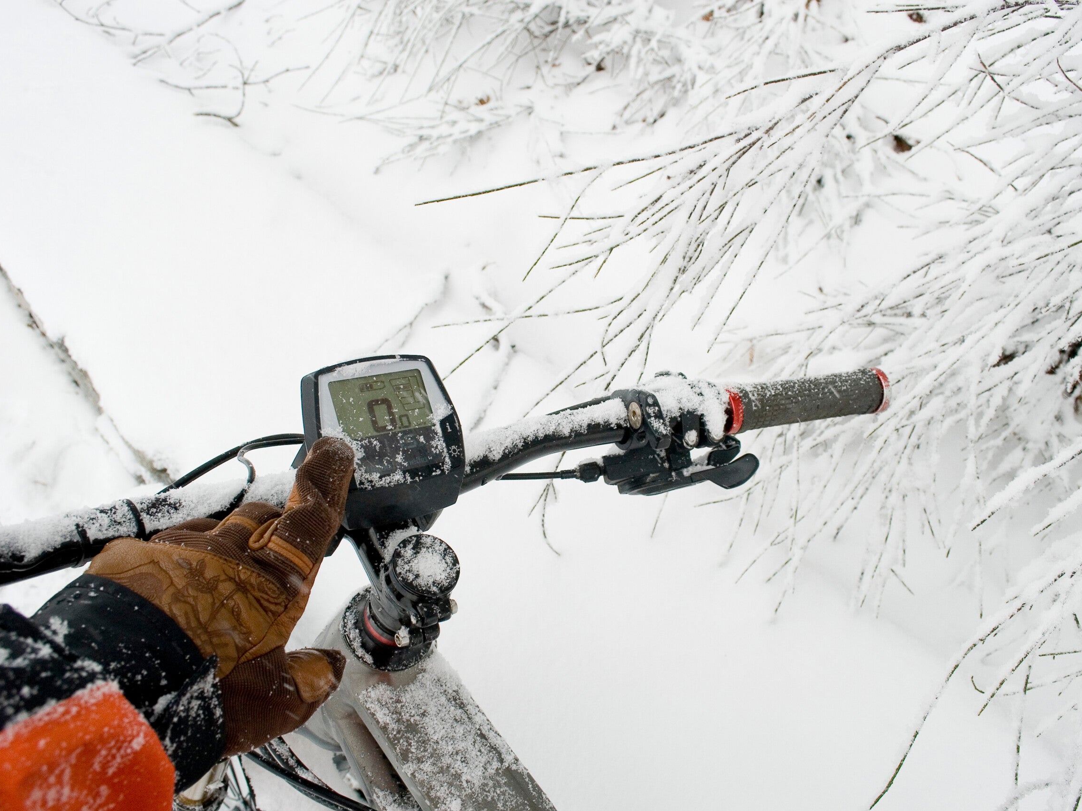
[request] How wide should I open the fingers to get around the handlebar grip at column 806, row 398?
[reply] ~0.031 m
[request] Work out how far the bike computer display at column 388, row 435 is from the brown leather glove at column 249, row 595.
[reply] ~0.121 m
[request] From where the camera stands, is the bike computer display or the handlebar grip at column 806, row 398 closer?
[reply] the bike computer display
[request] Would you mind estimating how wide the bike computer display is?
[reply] ~0.091 m
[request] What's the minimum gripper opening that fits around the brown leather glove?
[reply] ~0.107 m
